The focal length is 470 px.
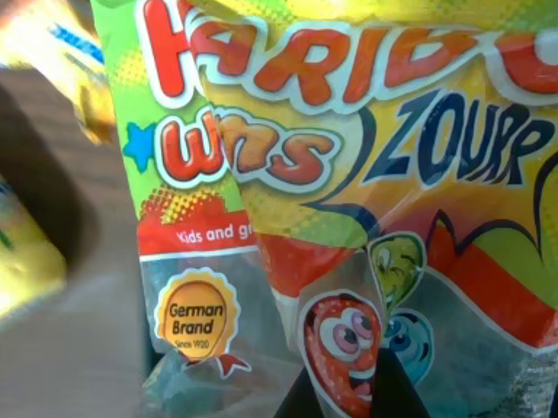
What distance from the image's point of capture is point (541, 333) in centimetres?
8.8

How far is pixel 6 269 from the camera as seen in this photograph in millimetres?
212

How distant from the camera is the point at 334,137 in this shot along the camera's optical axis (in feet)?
0.333

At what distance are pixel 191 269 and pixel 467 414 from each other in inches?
2.52

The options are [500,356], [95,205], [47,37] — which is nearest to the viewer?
[500,356]

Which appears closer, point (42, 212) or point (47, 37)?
point (47, 37)

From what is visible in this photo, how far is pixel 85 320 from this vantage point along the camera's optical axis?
0.258 metres

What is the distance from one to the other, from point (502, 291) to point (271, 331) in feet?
0.159

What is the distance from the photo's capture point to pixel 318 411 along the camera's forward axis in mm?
68

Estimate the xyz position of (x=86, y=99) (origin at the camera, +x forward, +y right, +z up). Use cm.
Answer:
(22.4, -8.4, 4.9)

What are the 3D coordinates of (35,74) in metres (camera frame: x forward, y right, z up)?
(0.254, -0.119, 0.067)

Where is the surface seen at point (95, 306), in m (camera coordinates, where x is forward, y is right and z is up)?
(0.257, -0.092, -0.050)

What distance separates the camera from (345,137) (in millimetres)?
101

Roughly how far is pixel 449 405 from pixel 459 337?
1.3 cm

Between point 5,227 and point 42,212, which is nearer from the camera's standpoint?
point 5,227

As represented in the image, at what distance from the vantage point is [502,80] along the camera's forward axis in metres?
0.096

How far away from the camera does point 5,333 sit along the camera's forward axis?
0.870 ft

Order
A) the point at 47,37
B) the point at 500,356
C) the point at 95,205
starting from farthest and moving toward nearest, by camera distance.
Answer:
the point at 95,205 > the point at 47,37 > the point at 500,356

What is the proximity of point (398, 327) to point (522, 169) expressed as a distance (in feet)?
0.138

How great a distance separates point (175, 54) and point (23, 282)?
0.146m

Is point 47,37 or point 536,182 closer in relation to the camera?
point 536,182

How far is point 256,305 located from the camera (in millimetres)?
101
